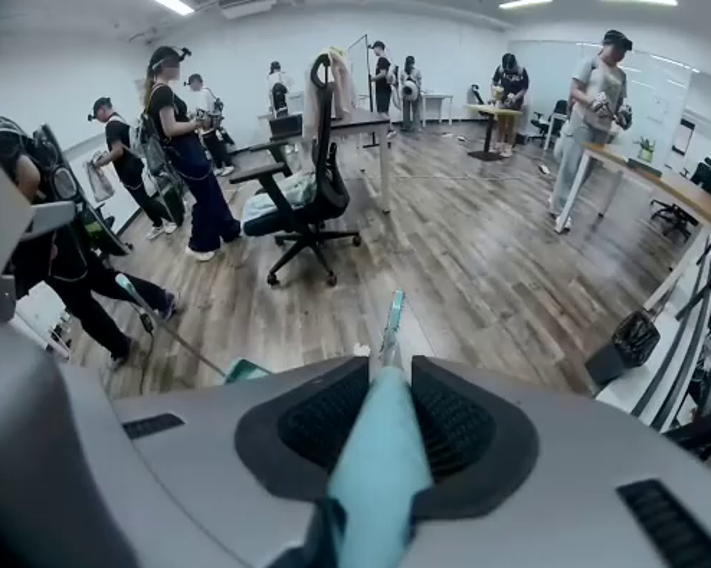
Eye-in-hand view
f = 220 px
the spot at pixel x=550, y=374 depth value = 73 cm
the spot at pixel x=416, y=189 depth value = 197 cm
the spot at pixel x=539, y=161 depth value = 225 cm
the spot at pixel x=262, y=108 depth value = 349 cm
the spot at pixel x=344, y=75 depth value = 72 cm
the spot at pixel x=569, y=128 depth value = 89 cm
